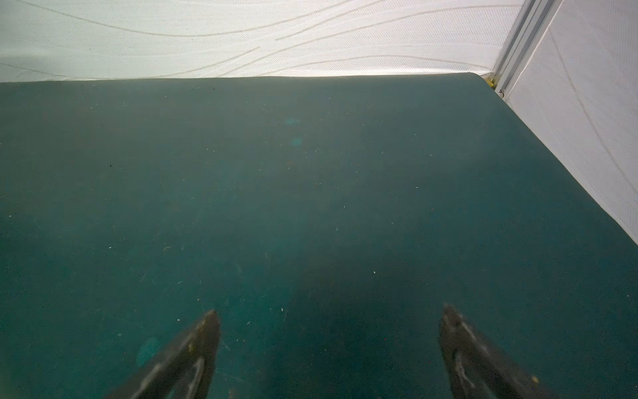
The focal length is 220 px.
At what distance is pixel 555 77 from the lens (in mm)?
306

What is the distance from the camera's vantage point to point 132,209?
231mm

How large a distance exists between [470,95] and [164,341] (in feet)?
1.54

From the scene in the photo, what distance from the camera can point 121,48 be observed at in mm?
390

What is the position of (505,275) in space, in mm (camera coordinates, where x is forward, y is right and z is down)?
(179, 150, 58)

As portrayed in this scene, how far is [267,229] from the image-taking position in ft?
0.69

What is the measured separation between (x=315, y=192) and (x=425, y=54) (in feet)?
1.09

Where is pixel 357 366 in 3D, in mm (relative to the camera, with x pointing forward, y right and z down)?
(146, 25, 102)

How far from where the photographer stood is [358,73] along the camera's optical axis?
409mm

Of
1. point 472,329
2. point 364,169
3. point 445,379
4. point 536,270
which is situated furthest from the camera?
point 364,169

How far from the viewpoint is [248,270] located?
187mm

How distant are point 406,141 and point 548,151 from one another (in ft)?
0.56

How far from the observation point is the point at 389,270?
184 millimetres

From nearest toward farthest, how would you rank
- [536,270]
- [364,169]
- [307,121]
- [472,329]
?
[472,329]
[536,270]
[364,169]
[307,121]

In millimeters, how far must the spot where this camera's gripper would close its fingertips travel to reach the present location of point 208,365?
50

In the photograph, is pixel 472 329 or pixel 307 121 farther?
pixel 307 121

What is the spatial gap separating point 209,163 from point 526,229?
0.34 m

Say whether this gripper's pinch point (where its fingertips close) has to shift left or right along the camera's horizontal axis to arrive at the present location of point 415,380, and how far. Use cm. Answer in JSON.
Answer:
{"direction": "right", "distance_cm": 5.6}

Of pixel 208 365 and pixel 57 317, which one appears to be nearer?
pixel 208 365

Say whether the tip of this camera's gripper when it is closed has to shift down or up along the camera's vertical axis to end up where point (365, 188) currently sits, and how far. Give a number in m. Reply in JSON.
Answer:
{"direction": "up", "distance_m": 0.060}

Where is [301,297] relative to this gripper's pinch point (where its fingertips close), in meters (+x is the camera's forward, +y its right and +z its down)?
(0.078, -0.019, 0.020)

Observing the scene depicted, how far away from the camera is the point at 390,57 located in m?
0.39

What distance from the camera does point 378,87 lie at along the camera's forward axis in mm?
377

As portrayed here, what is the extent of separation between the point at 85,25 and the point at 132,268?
1.413 ft

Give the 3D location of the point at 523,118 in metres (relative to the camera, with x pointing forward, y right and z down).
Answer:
(0.346, 0.316, -0.115)

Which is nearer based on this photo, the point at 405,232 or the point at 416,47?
the point at 405,232

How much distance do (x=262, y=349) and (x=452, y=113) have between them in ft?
1.17
